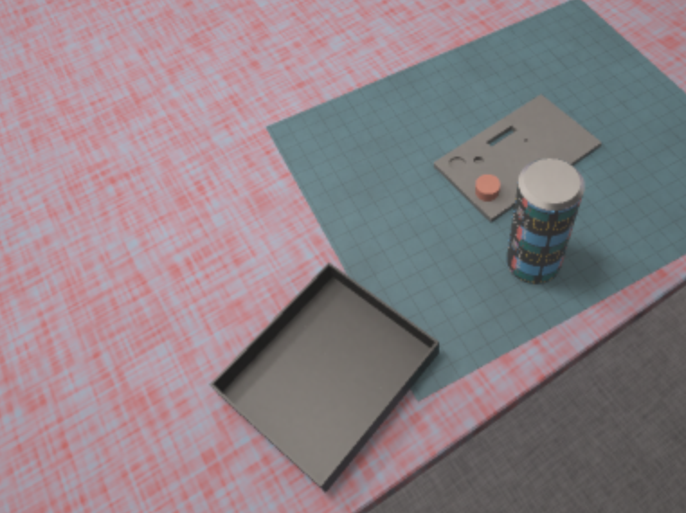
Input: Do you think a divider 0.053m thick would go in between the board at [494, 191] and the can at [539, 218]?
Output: no
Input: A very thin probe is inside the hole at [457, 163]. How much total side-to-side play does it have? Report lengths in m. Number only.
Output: 0.018
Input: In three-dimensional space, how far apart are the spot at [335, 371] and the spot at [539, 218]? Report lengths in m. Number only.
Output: 0.227
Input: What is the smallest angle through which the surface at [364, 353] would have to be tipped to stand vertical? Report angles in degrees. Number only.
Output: 90
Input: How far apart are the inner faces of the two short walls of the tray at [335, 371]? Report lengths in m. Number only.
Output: 0.148
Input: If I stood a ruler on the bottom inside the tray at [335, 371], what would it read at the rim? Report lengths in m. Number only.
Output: 0.025
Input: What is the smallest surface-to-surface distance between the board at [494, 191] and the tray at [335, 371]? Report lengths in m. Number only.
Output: 0.144
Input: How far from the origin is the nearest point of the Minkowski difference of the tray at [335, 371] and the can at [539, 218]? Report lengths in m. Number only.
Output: 0.105
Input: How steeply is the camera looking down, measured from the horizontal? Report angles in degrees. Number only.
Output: 59
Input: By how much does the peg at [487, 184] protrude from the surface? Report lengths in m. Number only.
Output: 0.014
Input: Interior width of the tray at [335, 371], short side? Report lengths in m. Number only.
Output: 0.128
